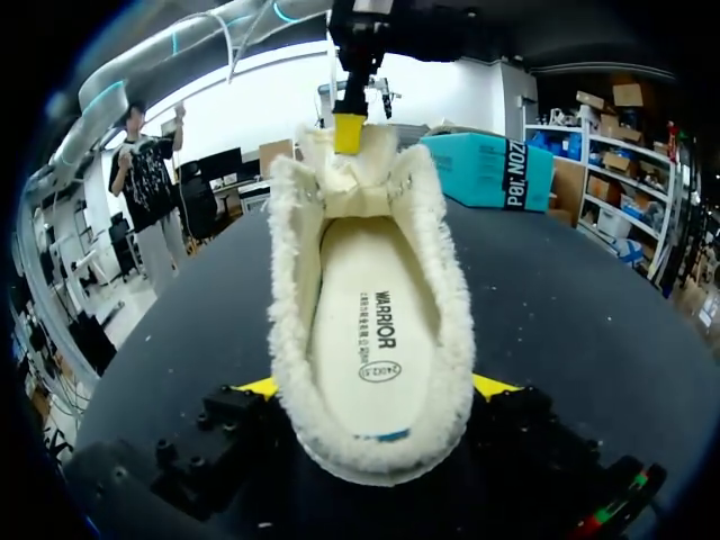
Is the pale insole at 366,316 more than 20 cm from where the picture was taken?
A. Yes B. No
B
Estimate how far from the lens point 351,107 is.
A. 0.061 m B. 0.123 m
B
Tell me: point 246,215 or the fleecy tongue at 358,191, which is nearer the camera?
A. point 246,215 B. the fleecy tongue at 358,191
B
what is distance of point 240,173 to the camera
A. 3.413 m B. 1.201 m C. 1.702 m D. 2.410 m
D
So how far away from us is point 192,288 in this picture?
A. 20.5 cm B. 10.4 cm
A
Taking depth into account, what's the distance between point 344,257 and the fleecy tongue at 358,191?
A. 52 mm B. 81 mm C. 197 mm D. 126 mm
A
